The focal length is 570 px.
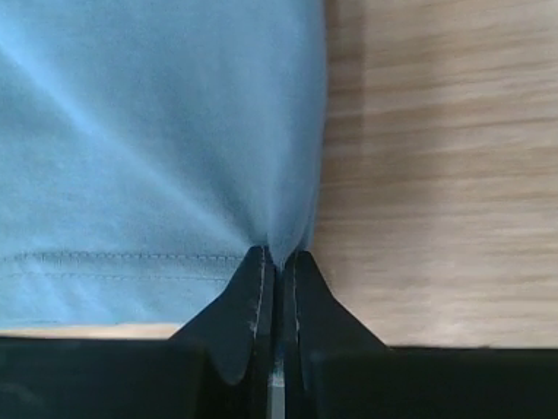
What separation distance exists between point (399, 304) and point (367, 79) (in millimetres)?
61

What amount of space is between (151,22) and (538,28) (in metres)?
0.08

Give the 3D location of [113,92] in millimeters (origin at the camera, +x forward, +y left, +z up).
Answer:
(142, 41, 29)

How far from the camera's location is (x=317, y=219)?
0.15m

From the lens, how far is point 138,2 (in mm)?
129

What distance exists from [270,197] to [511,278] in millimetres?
62

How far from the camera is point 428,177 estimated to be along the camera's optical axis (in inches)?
5.17

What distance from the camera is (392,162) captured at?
133 millimetres

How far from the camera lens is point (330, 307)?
4.09 inches

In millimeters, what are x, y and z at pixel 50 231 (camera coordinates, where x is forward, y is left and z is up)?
(169, 67, -6)

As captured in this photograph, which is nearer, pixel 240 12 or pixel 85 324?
pixel 240 12

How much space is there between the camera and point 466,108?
12.1 cm

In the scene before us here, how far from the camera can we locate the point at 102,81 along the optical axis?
14.1 cm

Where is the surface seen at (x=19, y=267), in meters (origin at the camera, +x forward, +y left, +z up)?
(0.179, 0.080, -0.018)

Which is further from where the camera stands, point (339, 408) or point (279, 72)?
point (279, 72)

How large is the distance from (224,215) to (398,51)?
2.33 inches

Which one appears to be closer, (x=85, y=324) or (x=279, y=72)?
(x=279, y=72)

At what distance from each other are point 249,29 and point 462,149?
0.05 metres

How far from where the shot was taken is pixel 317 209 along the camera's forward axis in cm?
14.5

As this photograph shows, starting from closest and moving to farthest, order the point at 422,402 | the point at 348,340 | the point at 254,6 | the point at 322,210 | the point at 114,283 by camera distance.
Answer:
the point at 422,402 < the point at 348,340 < the point at 254,6 < the point at 322,210 < the point at 114,283

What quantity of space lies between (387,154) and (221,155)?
1.58 inches

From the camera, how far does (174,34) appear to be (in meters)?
0.13

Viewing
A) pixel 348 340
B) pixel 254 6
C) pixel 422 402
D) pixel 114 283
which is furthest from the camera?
pixel 114 283
